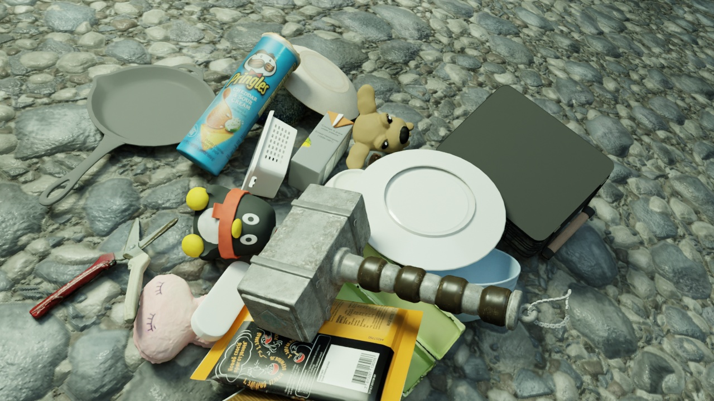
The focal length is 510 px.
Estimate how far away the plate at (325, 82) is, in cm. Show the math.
Edges: (290, 75), (357, 115)
Actual span across the view ~ 13.8 cm
Span in pixels = sqrt((357 - 290)**2 + (115 - 75)**2) = 78 px
Distance from the camera = focal length * actual span / span in pixels = 510 * 13.8 / 78 = 90.2 cm
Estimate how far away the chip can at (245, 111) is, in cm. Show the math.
Edges: (288, 41), (195, 164)
Actual span across the view ~ 23.4 cm
Span in pixels = sqrt((288 - 195)**2 + (164 - 41)**2) = 154 px
Distance from the camera = focal length * actual span / span in pixels = 510 * 23.4 / 154 = 77.5 cm
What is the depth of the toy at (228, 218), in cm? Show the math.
Edges: (193, 222), (275, 222)
Actual span across the view ~ 10.8 cm
Span in pixels = 275 - 193 = 82 px
Distance from the camera = focal length * actual span / span in pixels = 510 * 10.8 / 82 = 67.2 cm
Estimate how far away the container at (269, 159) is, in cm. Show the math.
Edges: (284, 122), (257, 195)
Actual span across the view ~ 11.9 cm
Span in pixels = sqrt((284 - 257)**2 + (195 - 122)**2) = 78 px
Distance from the camera = focal length * actual span / span in pixels = 510 * 11.9 / 78 = 77.8 cm
